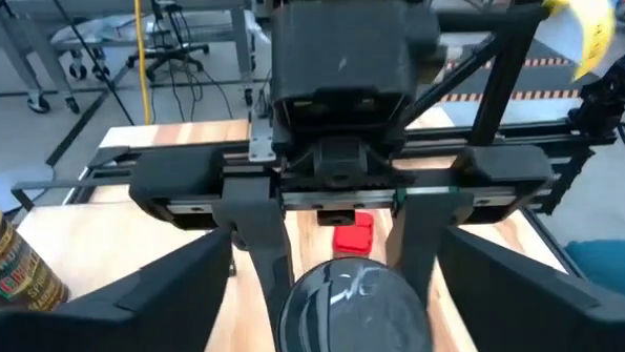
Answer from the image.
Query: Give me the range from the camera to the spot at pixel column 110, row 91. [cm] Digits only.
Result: 244
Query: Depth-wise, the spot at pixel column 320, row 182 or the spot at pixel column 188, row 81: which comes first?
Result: spot at pixel column 320, row 182
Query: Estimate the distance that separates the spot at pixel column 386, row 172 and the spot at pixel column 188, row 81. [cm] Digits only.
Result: 272
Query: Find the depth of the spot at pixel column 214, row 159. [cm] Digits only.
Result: 15
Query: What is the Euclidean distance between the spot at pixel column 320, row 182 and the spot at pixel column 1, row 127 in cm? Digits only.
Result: 277
